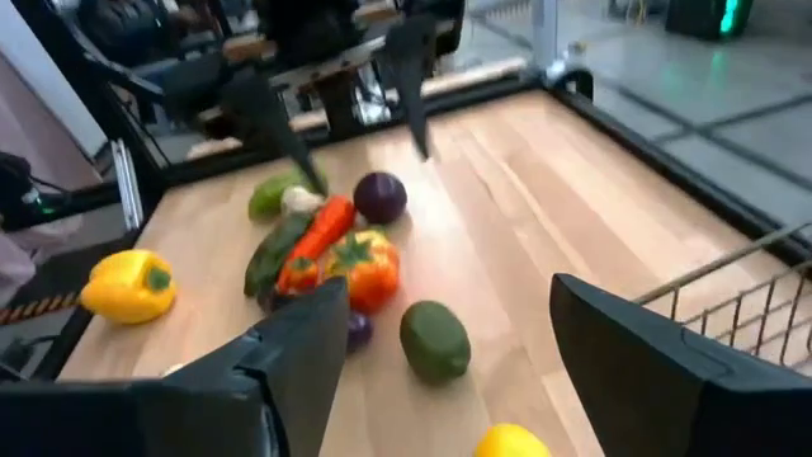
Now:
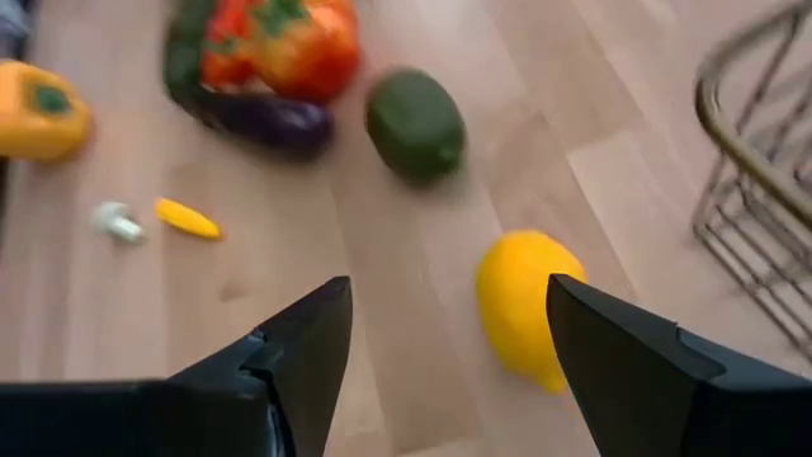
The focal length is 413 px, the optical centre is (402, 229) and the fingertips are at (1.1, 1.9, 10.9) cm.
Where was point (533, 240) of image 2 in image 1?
[516, 429]
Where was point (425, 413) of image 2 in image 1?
out of view
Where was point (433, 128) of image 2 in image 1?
[449, 343]
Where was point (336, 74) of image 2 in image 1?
[381, 296]
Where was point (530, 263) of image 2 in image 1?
[515, 447]
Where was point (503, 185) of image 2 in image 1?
[494, 393]
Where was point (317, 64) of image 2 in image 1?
[370, 288]
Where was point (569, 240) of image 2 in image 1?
[542, 441]
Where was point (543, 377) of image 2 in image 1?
out of view
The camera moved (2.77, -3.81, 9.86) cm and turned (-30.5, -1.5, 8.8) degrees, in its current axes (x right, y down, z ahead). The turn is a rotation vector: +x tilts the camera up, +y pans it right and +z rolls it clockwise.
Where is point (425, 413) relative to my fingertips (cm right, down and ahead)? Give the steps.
Same point in image 1: out of view, so can't triangulate
Estimated depth ≈ 21.0 cm
Right of the camera = (x - centre x) · depth / focal length = (425 - 402) · 21.0 / 413 = 1.2 cm
Down from the camera = (y - centre y) · depth / focal length = (413 - 229) · 21.0 / 413 = 9.4 cm
From the fingertips = (right, down, depth) - fingertips = (1.2, 9.4, 21.0) - (1.1, 1.9, 10.9) = (0.1, 7.5, 10.1) cm
Between the fingers? no
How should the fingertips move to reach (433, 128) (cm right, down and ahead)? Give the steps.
Same point in image 1: (449, 343)
Lens distortion: small
Corrected for the turn = (449, 343) rotated by (30.5, 1.5, -8.8) degrees = (460, 109)
Disparity in x = 460 - 433 = 27 px
Pixels from centre = 460 - 402 = 58 px
Depth = (focal length · move right - pixels from centre · move ahead) / disparity = (413 · 2.77 - 58 · 9.86) / 27 = (1144.01 - 571.88) / 27 = 572.13 / 27 = 21.2 cm
Right of the camera = (x - centre x) · depth / focal length = (433 - 402) · 21.2 / 413 = 1.6 cm
Down from the camera = (y - centre y) · depth / focal length = (128 - 229) · 21.2 / 413 = -5.2 cm
From the fingertips = (right, down, depth) - fingertips = (1.6, -5.2, 21.2) - (1.1, 1.9, 10.9) = (0.5, -7.1, 10.3) cm
Between the fingers? no
